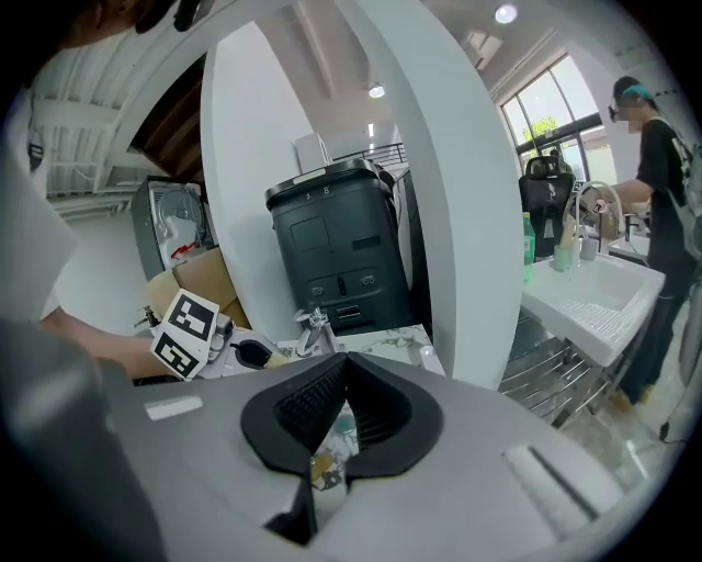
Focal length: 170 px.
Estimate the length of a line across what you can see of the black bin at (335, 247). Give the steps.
Actual size ≈ 53.0 cm
Edge pixels: (285, 269), (397, 236)
Size in pixels = sqrt((397 - 285)^2 + (269 - 236)^2) = 117 px
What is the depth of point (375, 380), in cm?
7.4
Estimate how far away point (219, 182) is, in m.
0.574
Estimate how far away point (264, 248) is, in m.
0.856
